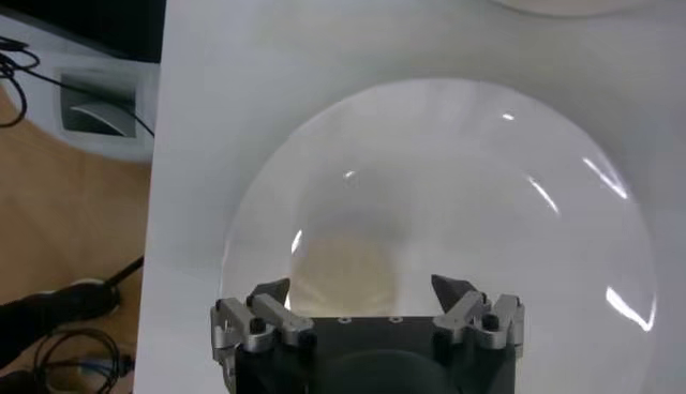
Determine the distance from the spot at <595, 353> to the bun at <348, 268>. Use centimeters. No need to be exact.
20 centimeters
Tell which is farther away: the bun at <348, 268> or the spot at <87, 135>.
the spot at <87, 135>
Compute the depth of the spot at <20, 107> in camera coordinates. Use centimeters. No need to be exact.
78 centimeters
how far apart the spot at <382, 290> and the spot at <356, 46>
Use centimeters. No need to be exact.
19 centimeters
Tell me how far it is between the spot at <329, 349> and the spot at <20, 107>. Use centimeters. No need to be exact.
100 centimeters
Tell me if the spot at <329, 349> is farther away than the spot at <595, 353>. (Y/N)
N
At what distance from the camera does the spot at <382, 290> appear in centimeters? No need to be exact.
27 centimeters
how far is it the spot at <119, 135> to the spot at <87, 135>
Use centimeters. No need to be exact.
7 centimeters
